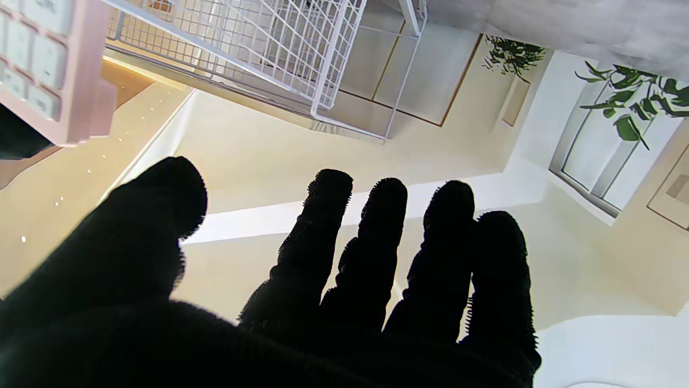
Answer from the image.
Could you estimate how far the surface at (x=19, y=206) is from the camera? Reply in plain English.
It's 34.8 inches away.

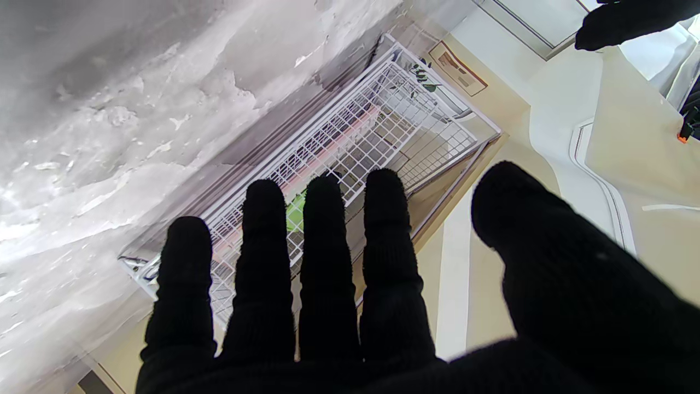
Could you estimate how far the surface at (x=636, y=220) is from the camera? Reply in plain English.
It's 29.3 inches away.

